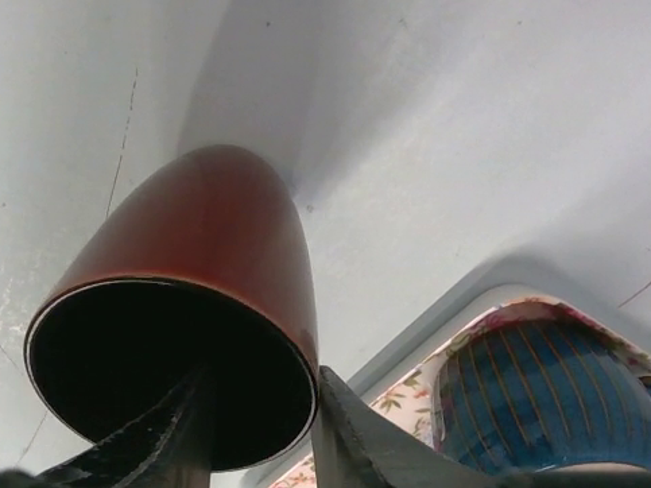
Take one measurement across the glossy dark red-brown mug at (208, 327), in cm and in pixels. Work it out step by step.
Physical size ≈ 6.5 cm
Opposite edges: (95, 236), (313, 411)
Apparent size = √((313 - 95)² + (411 - 236)²) = 280 px
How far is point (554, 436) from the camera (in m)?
0.178
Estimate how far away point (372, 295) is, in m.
0.211
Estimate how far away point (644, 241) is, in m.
0.192
